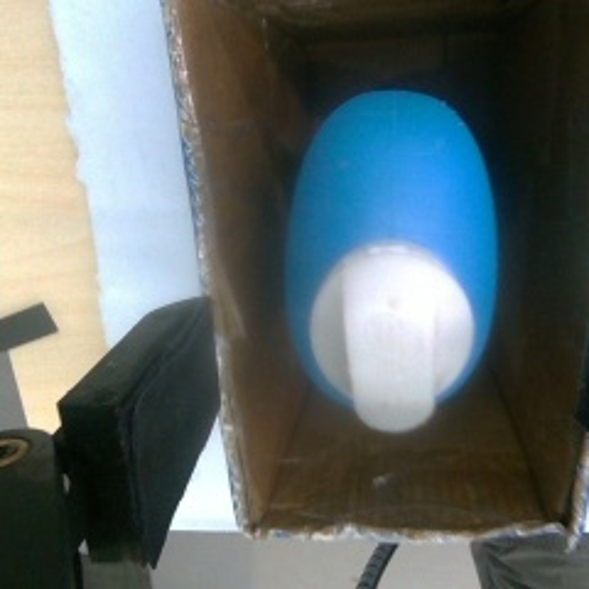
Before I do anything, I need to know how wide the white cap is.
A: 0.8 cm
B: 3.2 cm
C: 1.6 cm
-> B: 3.2 cm
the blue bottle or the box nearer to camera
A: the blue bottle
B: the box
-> A: the blue bottle
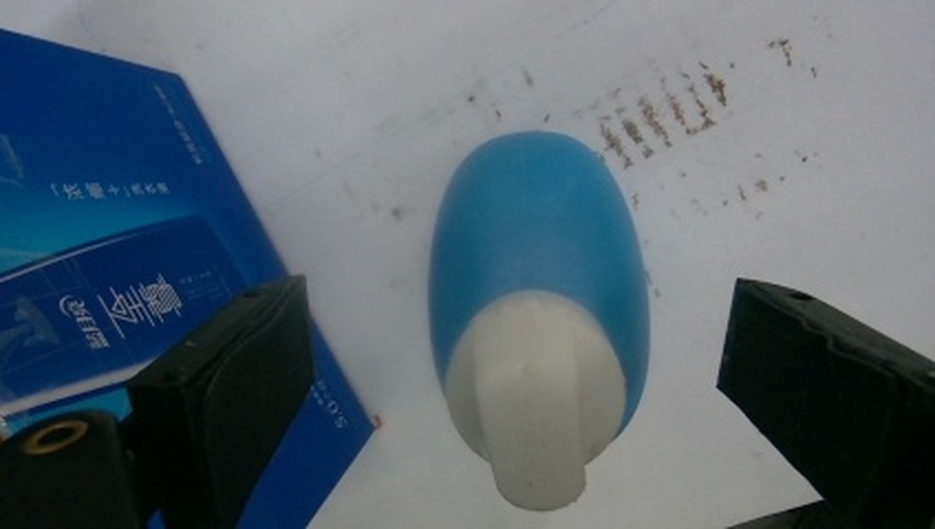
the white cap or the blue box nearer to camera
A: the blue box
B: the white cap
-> B: the white cap
